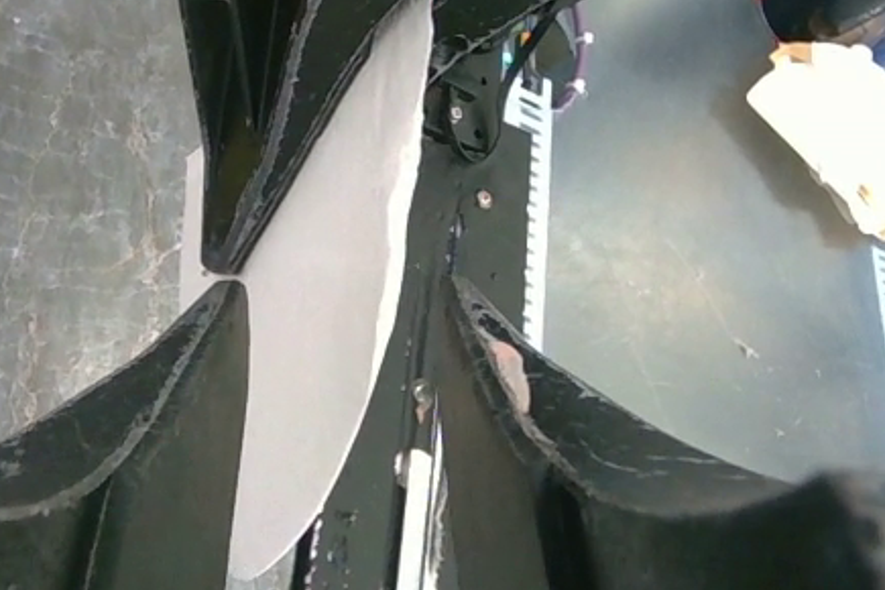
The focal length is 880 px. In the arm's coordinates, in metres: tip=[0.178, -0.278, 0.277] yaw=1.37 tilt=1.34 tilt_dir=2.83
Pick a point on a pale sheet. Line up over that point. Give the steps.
Pale sheet: at (320, 275)
Spot straight below the gripper: (62, 476)
Offset right in the picture ≈ 0.009 m
Offset up in the picture ≈ 0.013 m
Picture right, in the arm's axes = (cos(yaw), sin(yaw)) = (cos(1.37), sin(1.37)) = (0.199, 0.980)
Picture up, in the arm's axes = (-sin(yaw), cos(yaw)) = (-0.980, 0.199)
Move = offset right × picture right + offset up × picture up = 0.009 × (0.199, 0.980) + 0.013 × (-0.980, 0.199) = (-0.011, 0.011) m
Goal = tip + move = (0.178, -0.278) + (-0.011, 0.011) = (0.167, -0.267) m
Distance to move = √((-0.011)² + 0.011²) = 0.016 m
Lined up already (within 0.02 m)? 0.016 < 0.02, so yes
